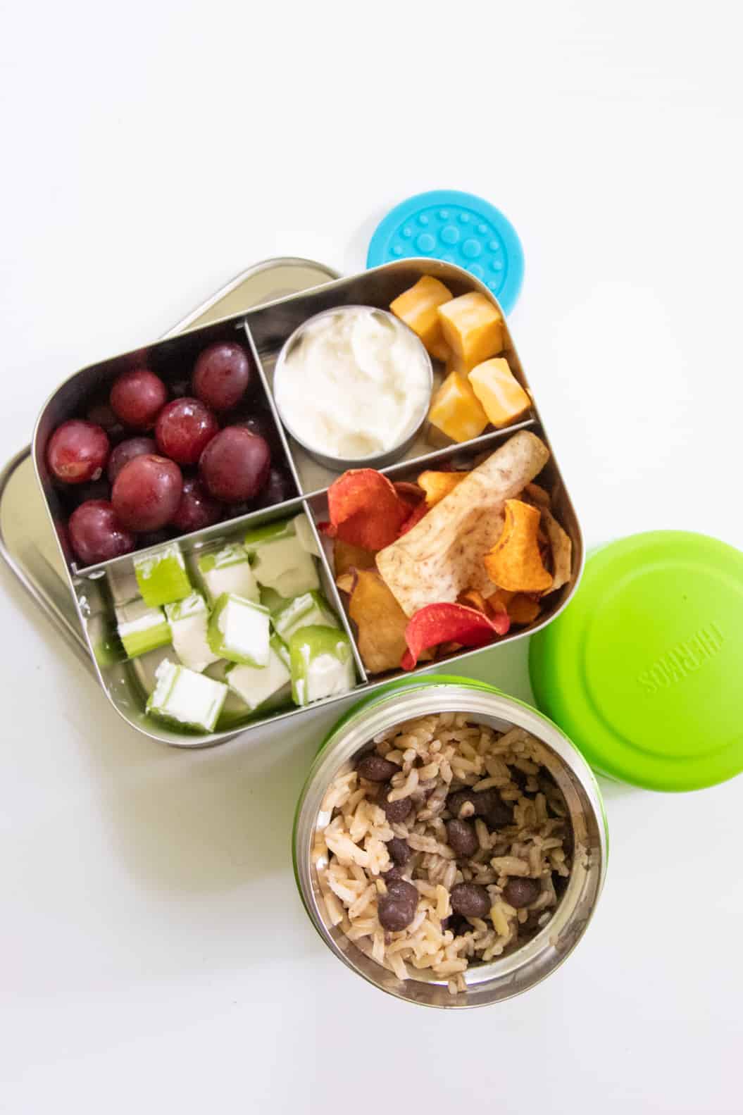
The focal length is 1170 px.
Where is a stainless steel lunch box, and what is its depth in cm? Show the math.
Position in the image: (303, 468)
Opposite edges: (63, 620), (496, 303)
Size in the image = sqrt((496 - 63)^2 + (620 - 303)^2) = 537 px
True size ≈ 19.8 cm
Distance = focal length * true size / size in the image = 1170 * 19.8 / 537 = 43.1 cm
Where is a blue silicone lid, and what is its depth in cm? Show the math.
Position in the image: (454, 239)
Opposite edges: (384, 217), (522, 261)
Size in the image = sqrt((522 - 384)^2 + (261 - 217)^2) = 145 px
True size ≈ 5.8 cm
Distance = focal length * true size / size in the image = 1170 * 5.8 / 145 = 46.8 cm
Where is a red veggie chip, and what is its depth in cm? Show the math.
Position in the image: (448, 629)
Opposite edges: (405, 638), (506, 618)
Size in the image = sqrt((506 - 405)^2 + (638 - 618)^2) = 103 px
True size ≈ 3.6 cm
Distance = focal length * true size / size in the image = 1170 * 3.6 / 103 = 40.9 cm
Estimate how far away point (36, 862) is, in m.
0.467
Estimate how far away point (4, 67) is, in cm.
48.4
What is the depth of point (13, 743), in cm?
46.5
